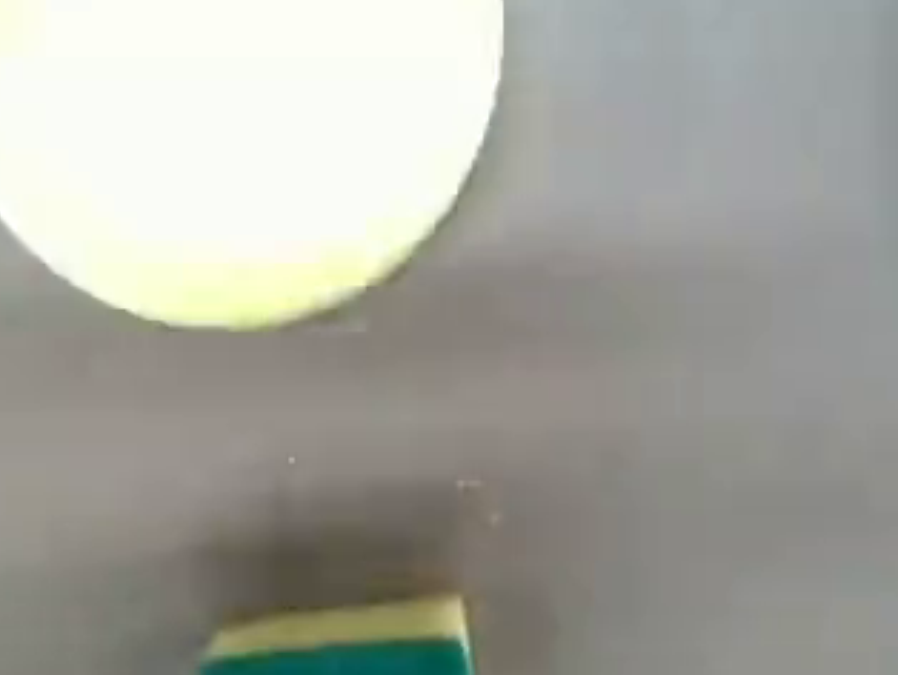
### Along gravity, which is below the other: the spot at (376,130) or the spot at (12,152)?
the spot at (376,130)

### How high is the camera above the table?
approximately 26.9 centimeters

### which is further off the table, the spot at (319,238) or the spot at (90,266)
the spot at (90,266)

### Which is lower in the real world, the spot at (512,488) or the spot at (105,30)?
the spot at (512,488)

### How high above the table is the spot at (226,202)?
approximately 1.6 centimeters

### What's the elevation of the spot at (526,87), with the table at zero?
approximately 0.0 centimeters

